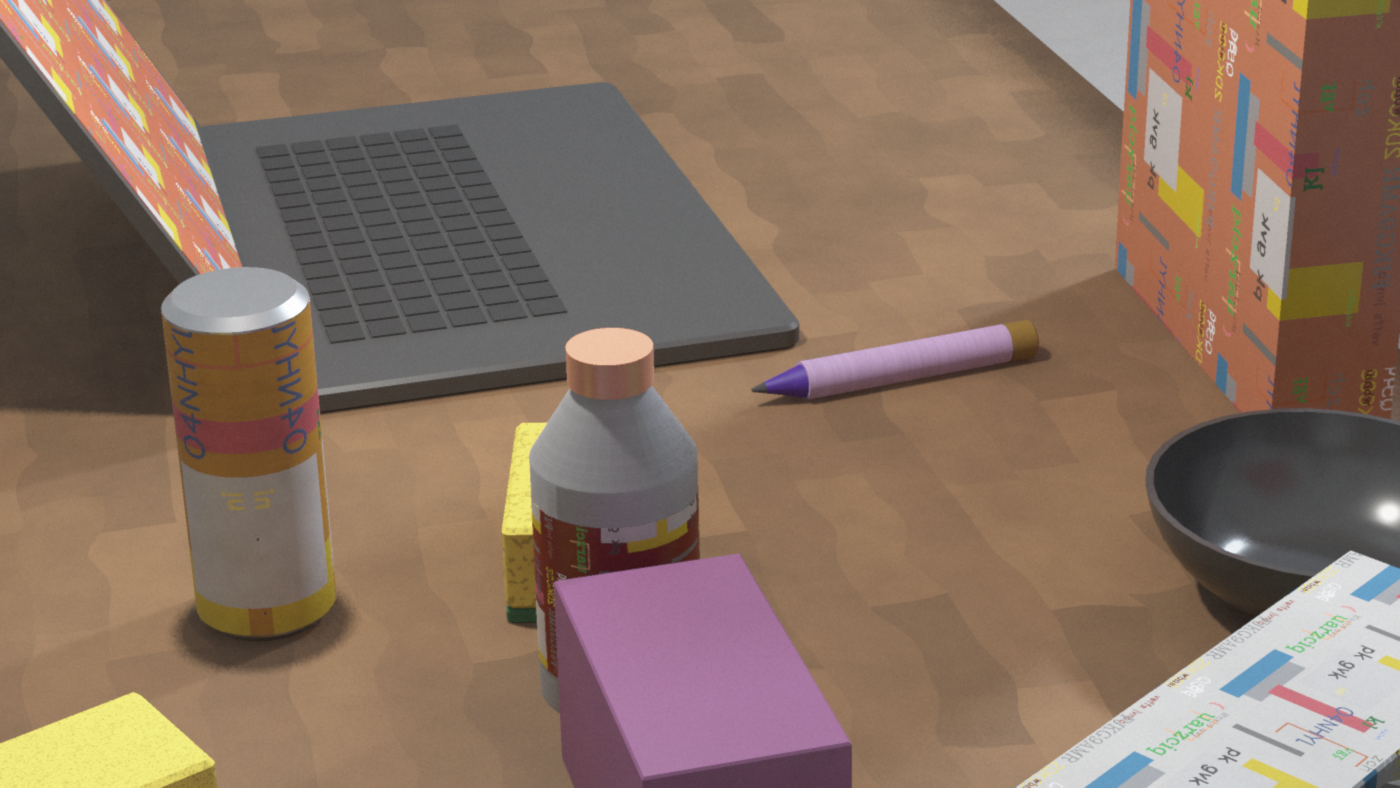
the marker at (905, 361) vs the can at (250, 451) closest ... the can
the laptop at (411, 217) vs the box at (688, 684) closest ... the box
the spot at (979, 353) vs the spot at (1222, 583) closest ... the spot at (1222, 583)
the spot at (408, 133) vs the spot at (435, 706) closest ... the spot at (435, 706)
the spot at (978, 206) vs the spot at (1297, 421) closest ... the spot at (1297, 421)
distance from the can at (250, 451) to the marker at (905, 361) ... 34 cm
